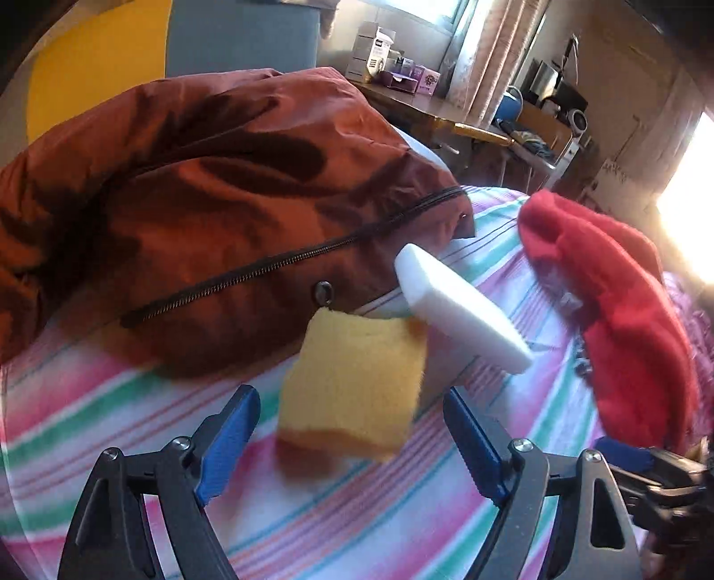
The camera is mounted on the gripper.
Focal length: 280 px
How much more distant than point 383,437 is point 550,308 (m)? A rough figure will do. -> It's 0.13 metres deeper.
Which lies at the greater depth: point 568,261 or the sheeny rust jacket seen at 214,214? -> Point 568,261 is the more distant one.
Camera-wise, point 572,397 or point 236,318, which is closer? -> Point 236,318, by the look of it.
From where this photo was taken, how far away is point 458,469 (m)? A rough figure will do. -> 0.13 metres.
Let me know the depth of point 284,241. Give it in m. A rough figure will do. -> Depth: 0.15 metres.
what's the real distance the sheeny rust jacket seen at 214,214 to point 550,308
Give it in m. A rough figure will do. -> Approximately 0.30 metres.
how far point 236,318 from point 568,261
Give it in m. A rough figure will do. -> About 0.31 metres.
